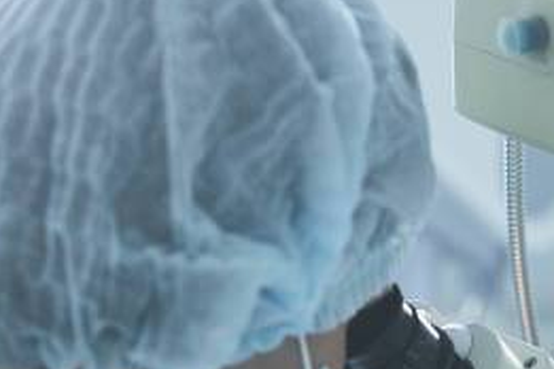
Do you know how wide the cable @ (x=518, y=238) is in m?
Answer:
0.01 m
